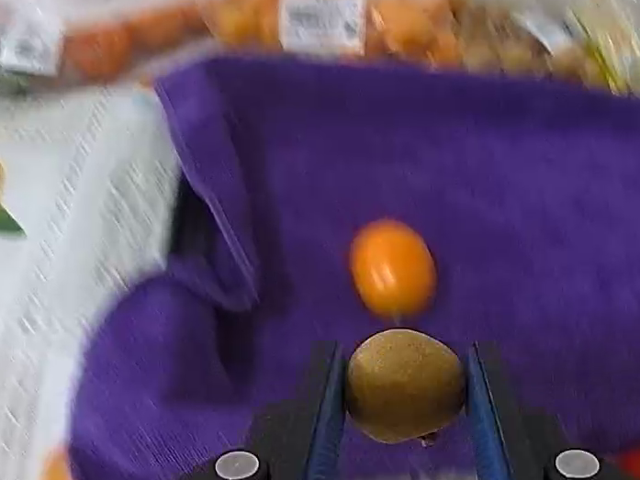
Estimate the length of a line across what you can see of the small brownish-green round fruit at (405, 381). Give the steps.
Real size ~ 2.3 cm
Edges: (405, 329), (405, 440)
Apparent size = 440 - 329 = 111 px
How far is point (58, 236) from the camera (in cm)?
22.1
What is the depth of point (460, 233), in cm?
26.7
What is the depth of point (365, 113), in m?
0.306
